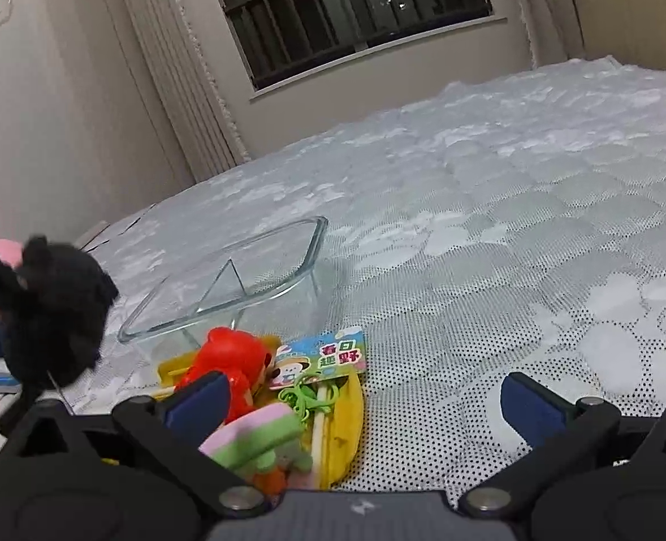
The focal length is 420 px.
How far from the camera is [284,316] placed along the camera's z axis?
1.001 feet

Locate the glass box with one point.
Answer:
(227, 285)

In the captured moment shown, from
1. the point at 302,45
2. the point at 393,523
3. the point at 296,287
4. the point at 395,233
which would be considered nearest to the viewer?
the point at 393,523

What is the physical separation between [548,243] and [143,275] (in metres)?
0.61

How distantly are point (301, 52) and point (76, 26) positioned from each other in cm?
120.4

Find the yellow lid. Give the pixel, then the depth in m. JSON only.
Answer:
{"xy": [347, 420], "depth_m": 0.208}

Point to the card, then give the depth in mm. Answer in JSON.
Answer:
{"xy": [330, 358], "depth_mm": 260}

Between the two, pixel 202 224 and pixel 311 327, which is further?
pixel 202 224

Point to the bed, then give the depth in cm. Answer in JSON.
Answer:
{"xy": [532, 234], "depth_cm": 32.0}

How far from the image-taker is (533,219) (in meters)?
0.34

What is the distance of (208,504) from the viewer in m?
0.06

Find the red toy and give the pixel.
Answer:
(233,364)

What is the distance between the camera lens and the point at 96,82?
161.2 cm

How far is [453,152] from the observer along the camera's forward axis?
600 millimetres

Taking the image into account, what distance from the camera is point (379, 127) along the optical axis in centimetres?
102.2

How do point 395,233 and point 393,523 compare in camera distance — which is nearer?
point 393,523

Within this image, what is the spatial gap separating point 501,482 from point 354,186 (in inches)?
23.69

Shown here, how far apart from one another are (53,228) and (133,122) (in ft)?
2.79

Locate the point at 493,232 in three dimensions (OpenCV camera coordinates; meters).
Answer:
(0.139, -0.034, 0.347)

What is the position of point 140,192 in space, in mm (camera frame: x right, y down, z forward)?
(-914, -368, 1825)

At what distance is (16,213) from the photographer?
43.64 inches

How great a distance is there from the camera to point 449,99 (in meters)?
1.08
